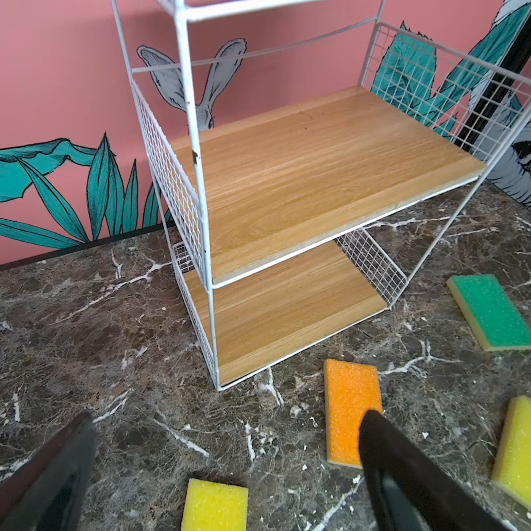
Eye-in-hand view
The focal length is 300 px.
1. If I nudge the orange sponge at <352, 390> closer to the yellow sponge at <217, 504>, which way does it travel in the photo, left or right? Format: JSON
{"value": "left"}
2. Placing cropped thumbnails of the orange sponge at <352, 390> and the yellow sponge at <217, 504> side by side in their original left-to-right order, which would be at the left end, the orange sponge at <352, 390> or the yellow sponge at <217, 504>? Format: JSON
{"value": "the yellow sponge"}
